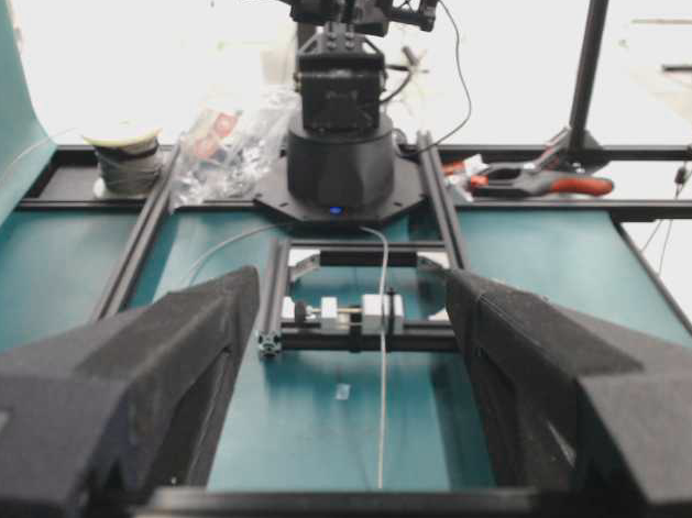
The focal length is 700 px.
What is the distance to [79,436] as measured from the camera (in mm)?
93

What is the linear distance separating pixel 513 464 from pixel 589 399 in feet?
0.13

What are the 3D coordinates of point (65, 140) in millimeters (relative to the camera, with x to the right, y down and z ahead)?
(-383, -162, 965)

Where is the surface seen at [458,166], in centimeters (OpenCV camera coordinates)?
(14.0, -11.5, 89.4)

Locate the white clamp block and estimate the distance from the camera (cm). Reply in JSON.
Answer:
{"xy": [375, 312], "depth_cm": 54.8}

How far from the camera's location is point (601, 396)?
3.67 inches

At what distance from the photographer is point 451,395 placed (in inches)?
21.82

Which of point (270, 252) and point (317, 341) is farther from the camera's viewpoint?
point (270, 252)

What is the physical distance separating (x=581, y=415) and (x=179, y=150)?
842mm

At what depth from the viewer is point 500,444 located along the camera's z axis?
0.437 feet

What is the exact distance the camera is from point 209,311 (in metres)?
0.13

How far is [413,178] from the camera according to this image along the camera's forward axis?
2.790ft

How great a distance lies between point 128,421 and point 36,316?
605 millimetres

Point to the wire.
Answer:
(383, 359)

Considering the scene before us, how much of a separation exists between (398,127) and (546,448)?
911 mm

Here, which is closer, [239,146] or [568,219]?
[568,219]

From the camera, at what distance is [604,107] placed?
115.6 cm

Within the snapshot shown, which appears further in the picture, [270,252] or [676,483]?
[270,252]

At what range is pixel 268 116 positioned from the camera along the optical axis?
0.94m
